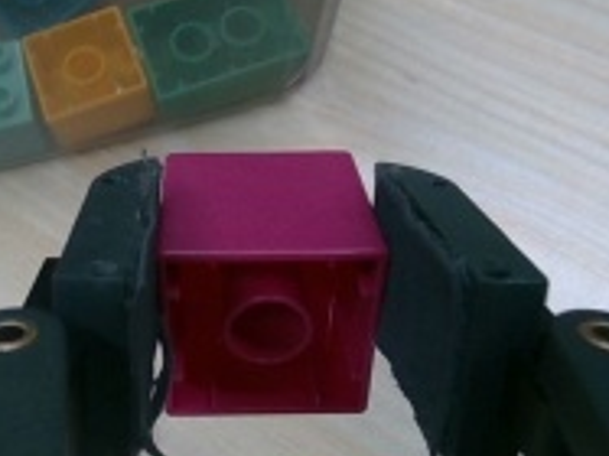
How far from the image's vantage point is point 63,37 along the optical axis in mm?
169

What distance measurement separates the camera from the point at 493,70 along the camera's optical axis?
0.796 feet

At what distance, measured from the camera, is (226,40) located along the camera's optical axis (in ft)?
0.626

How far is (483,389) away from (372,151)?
154 mm

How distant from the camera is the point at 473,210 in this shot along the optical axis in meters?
0.090

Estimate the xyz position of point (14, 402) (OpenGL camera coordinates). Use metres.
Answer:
(-0.025, -0.015, -0.059)

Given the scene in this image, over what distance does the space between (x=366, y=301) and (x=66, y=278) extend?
1.61 inches

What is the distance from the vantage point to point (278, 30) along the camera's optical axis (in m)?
0.193

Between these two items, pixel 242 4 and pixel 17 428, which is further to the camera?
pixel 242 4

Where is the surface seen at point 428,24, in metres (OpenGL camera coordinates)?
(0.042, 0.071, -0.249)

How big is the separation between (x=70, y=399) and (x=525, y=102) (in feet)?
0.675

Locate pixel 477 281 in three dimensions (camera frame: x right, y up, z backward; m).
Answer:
(0.017, -0.005, -0.075)

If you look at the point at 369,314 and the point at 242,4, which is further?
the point at 242,4

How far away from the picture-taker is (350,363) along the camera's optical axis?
0.099 m

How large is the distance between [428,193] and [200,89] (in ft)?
0.426

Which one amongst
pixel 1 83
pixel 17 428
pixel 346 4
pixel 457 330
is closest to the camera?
pixel 17 428

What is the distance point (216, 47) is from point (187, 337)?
117 millimetres

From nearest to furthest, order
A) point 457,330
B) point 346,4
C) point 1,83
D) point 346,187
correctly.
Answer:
point 457,330 → point 346,187 → point 1,83 → point 346,4

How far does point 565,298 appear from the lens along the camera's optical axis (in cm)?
21.1

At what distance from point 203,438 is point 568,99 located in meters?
0.156

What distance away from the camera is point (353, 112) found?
9.19 inches

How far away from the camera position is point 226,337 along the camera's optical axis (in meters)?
0.093
